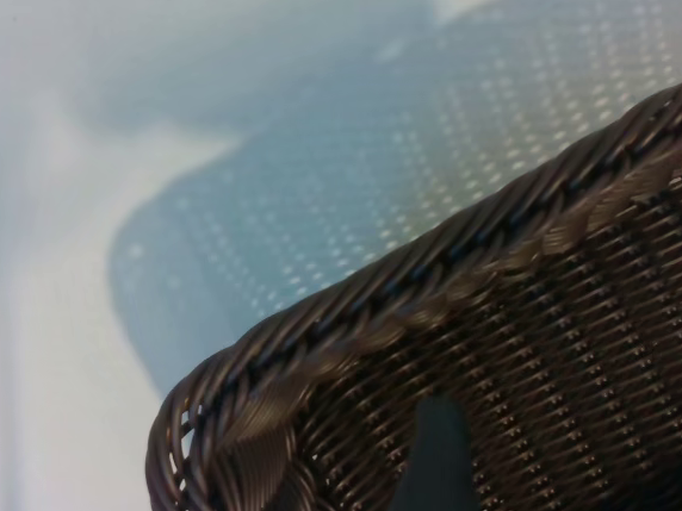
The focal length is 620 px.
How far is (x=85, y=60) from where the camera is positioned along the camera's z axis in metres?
0.271

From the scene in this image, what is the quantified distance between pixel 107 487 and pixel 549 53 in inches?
11.15

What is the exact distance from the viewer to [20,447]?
0.880 ft

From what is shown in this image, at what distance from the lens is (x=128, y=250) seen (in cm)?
27.4

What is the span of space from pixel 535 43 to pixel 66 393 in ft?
0.877

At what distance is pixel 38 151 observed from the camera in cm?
27.0

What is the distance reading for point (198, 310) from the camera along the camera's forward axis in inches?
10.91

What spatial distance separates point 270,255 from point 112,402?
0.299 ft

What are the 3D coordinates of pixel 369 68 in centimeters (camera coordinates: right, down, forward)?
(1.3, -8.8, 28.6)

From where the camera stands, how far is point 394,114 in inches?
11.31

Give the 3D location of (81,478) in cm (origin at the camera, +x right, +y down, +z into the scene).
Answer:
(-11.0, 9.4, 27.2)

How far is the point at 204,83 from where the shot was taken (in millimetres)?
277

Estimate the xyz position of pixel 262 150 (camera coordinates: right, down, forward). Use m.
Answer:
(-0.035, -0.048, 0.280)

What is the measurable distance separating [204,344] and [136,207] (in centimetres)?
6.7

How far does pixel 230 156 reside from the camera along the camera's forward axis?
0.914 feet

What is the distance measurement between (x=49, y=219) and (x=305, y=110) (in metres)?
0.121

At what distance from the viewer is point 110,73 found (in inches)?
10.74

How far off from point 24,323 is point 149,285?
2.06 inches
